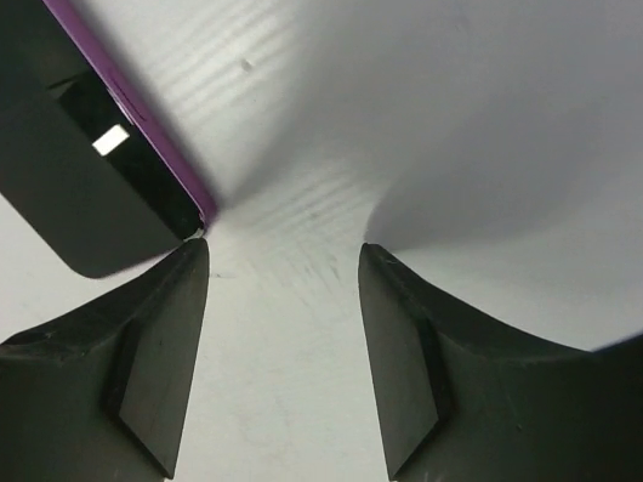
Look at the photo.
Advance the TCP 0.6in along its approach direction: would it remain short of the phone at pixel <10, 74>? yes
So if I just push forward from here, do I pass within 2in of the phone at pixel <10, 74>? no
